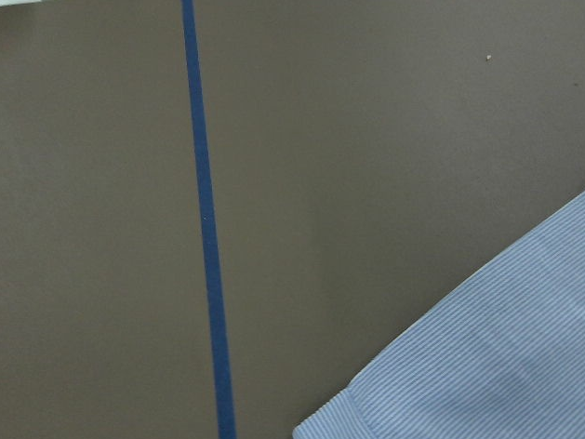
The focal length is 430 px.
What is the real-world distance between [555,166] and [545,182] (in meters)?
0.018

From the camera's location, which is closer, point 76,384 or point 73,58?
point 76,384

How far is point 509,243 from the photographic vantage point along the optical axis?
0.295 metres

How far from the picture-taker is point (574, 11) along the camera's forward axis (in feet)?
1.281

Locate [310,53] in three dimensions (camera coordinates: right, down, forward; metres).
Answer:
(0.014, -0.135, 0.354)

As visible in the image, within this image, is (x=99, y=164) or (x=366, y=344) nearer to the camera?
(x=366, y=344)

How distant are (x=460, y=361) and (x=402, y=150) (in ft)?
0.497

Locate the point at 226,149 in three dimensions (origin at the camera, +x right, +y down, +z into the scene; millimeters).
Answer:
(-48, -51, 314)

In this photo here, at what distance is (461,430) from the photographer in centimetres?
24.3

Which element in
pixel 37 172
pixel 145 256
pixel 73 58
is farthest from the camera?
pixel 73 58

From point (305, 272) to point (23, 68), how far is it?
0.270 metres

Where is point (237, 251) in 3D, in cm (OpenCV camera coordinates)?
(-3.6, 2.1, 28.3)

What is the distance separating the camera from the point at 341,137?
32.3 cm

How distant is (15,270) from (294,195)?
184mm

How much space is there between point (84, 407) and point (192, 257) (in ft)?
0.341

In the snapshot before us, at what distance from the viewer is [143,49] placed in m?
0.347

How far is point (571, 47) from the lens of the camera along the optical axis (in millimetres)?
372

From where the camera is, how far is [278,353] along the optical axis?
0.847 feet

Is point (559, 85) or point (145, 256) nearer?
point (145, 256)

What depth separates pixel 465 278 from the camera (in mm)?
283

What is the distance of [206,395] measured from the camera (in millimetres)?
246

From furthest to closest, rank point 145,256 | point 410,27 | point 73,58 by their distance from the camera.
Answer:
point 410,27 > point 73,58 > point 145,256
